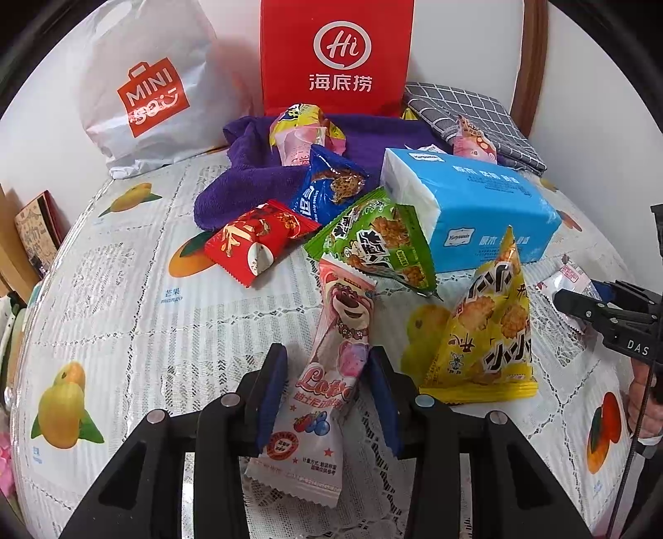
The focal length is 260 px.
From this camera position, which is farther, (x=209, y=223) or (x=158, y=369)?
(x=209, y=223)

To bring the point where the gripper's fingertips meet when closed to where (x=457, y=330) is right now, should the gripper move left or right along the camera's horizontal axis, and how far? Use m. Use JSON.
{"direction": "right", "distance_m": 0.061}

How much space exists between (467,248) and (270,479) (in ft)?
0.572

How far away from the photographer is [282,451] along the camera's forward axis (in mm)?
88

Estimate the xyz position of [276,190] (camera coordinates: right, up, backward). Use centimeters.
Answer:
(-3.9, 7.6, -18.6)

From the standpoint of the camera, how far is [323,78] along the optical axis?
10.94 inches

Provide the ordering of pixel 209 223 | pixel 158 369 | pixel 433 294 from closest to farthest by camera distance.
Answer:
pixel 158 369
pixel 433 294
pixel 209 223

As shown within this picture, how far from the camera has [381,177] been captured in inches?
7.72

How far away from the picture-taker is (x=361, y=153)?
29.0 cm

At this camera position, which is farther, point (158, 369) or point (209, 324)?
point (209, 324)

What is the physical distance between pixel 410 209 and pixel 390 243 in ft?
0.068

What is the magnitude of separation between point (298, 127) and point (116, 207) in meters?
0.229

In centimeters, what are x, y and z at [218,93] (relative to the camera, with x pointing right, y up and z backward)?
(-14.4, 26.0, -24.2)

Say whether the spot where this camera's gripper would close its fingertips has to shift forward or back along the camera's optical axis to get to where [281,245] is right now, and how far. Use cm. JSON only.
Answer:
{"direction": "forward", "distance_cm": 3.2}

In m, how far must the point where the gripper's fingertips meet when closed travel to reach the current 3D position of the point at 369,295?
0.039

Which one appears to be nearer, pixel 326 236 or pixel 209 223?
pixel 326 236

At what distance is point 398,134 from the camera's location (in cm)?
34.4

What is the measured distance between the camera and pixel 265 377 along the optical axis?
0.088 m

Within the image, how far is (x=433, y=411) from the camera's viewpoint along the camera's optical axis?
0.068 m

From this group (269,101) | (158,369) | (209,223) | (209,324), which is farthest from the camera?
(269,101)

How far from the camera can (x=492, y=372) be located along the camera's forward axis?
0.324ft

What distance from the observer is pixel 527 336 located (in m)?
0.097

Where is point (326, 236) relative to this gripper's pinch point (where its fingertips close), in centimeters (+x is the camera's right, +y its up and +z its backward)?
(0.0, 6.7, -2.3)

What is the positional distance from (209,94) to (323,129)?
17.6 cm

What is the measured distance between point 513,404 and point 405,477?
2.98 inches

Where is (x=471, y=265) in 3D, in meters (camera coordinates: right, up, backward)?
(0.107, 0.017, -0.167)

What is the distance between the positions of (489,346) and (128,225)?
30.3 centimetres
